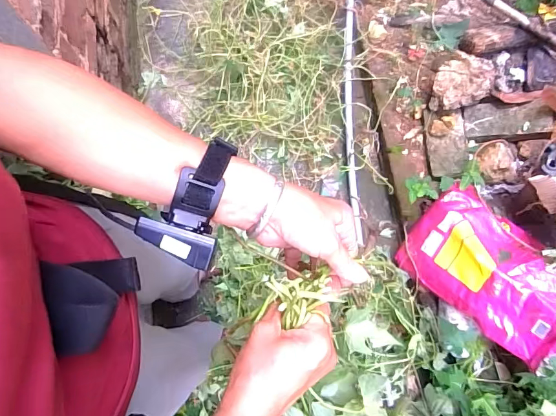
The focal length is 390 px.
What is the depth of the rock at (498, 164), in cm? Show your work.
Endpoints: (496, 139), (496, 183)
Real size ≈ 12.9 cm
Apparent size = 183 − 139 = 44 px
Depth = focal length × real size ÷ apparent size = 390 × 12.9 ÷ 44 = 114.3 cm
